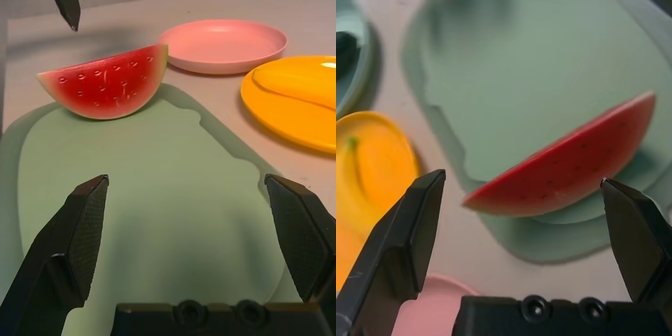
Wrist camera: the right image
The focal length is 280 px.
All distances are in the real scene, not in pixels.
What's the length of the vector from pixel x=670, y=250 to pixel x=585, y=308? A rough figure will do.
Approximately 4 centimeters.
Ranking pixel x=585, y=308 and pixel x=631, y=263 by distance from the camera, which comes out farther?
Pixel x=631, y=263.
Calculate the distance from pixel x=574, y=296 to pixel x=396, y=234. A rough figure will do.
Approximately 18 centimeters.
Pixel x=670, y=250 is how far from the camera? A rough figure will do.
Approximately 8 centimeters.
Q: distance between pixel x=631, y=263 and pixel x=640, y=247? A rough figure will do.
Approximately 1 centimeter.
